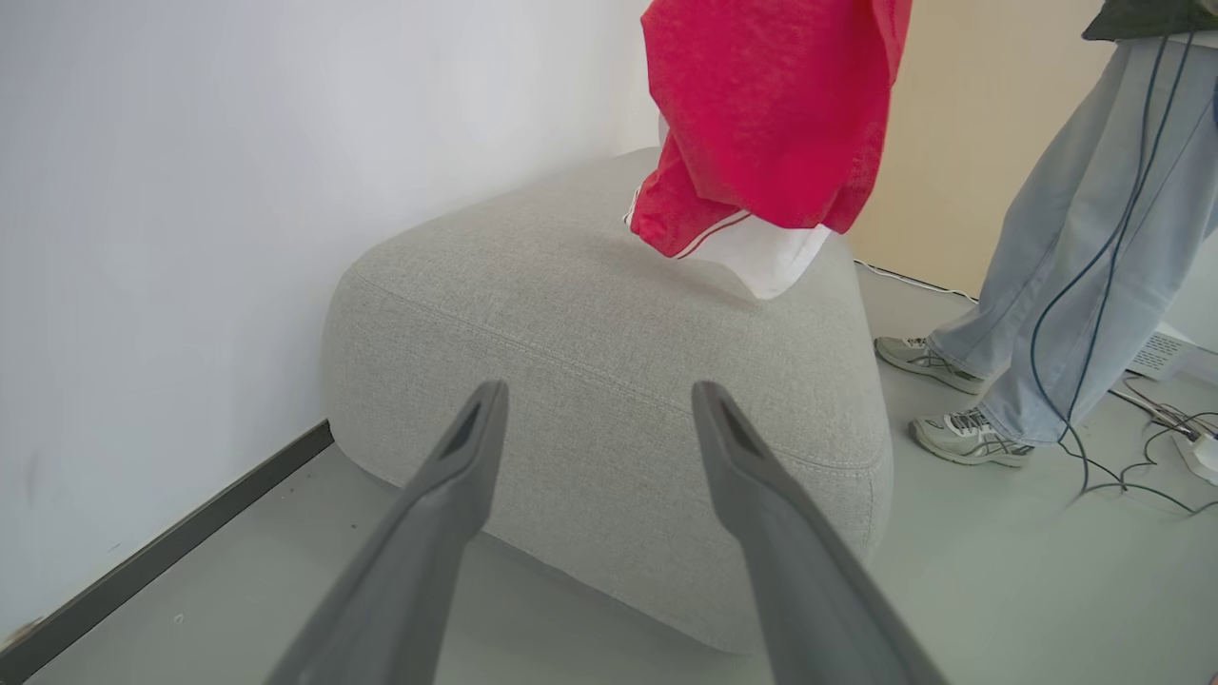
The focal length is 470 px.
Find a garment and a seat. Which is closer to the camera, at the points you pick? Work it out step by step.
Garment: at (762, 115), depth ≈ 29.5 cm
Seat: at (590, 313), depth ≈ 39.6 cm
Depths: 29.5 < 39.6
Closer to the camera: garment
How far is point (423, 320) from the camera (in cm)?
39.5
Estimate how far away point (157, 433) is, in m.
0.416
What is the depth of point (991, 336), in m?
0.955
